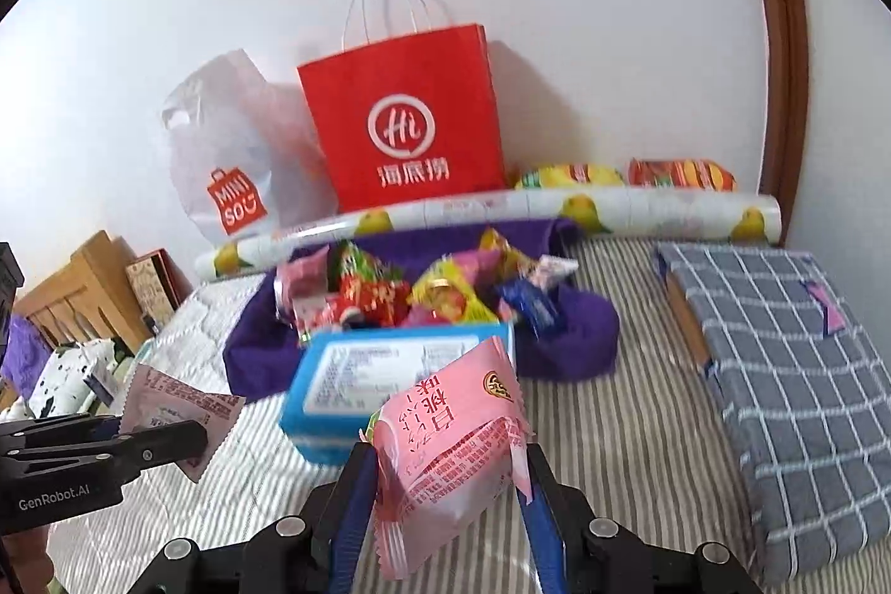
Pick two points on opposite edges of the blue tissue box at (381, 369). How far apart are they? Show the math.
Real size ≈ 14.2 cm
Edge pixels: (281, 427), (457, 326)
Size in the image = √((457 − 281)² + (427 − 326)²) = 203 px
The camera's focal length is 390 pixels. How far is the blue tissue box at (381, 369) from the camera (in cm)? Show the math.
Distance = focal length × real size ÷ size in the image = 390 × 14.2 ÷ 203 = 27.3 cm
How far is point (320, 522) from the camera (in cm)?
8.1
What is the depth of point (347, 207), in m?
0.513
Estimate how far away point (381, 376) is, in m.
0.254
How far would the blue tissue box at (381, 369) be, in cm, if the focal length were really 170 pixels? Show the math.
Distance = focal length × real size ÷ size in the image = 170 × 14.2 ÷ 203 = 11.9 cm
